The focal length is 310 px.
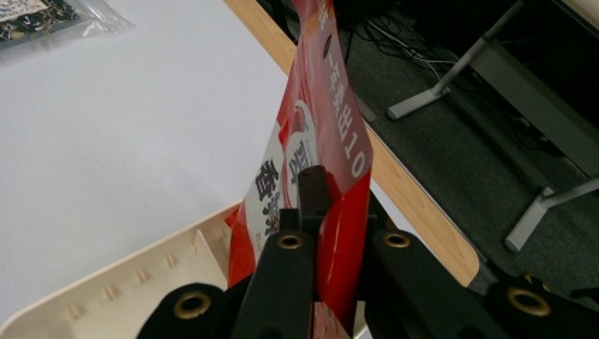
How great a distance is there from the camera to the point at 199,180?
33.5cm

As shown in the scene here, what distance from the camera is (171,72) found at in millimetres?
392

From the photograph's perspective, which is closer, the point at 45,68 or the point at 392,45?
the point at 45,68

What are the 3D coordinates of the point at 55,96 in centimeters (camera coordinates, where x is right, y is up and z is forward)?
(-26.3, 8.0, 32.9)

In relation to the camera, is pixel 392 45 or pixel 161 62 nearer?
pixel 161 62

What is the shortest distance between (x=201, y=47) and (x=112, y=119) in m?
0.164

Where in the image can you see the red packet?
(321, 133)

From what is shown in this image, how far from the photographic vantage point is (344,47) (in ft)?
5.450

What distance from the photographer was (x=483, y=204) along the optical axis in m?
1.422

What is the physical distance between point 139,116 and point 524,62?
1.683 metres

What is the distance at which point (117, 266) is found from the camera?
22.8 cm

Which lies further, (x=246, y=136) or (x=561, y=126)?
(x=561, y=126)

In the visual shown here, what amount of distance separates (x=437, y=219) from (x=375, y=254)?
411 mm

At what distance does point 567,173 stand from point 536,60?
29.15 inches

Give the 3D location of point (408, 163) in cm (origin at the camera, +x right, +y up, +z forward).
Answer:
(50.6, 3.5, 140.3)

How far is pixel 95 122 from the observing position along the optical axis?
33.0cm

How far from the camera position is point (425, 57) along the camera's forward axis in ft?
6.108

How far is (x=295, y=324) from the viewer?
0.049 metres
